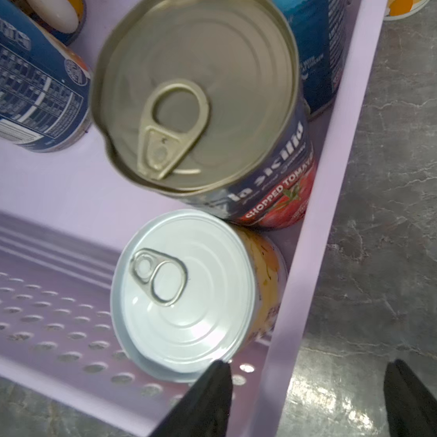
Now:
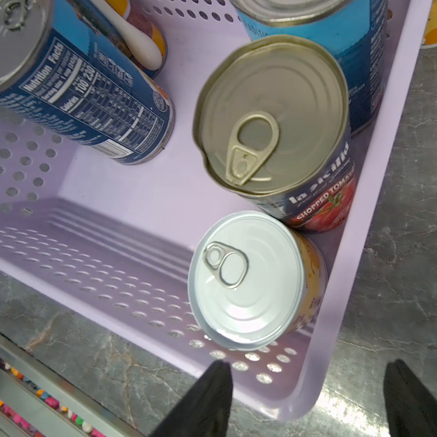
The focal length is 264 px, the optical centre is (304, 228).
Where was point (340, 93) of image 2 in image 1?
[288, 57]
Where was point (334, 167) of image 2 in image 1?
[285, 155]
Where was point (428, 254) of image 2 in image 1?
[396, 248]
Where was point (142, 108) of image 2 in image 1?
[48, 79]
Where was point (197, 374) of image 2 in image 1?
[119, 423]
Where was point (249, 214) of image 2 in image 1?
[186, 213]
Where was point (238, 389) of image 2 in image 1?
hidden
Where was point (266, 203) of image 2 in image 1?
[198, 202]
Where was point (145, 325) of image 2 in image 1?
[52, 361]
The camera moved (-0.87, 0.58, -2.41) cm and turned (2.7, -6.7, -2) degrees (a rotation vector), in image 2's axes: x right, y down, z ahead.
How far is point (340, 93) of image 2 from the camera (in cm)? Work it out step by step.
In image 1: (288, 57)
Lens distortion: small, but non-square pixels can throw off triangulation
Depth: about 11.5 cm
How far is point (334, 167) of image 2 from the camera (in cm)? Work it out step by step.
In image 1: (285, 155)
Lens distortion: small, but non-square pixels can throw off triangulation
Depth: about 12.3 cm
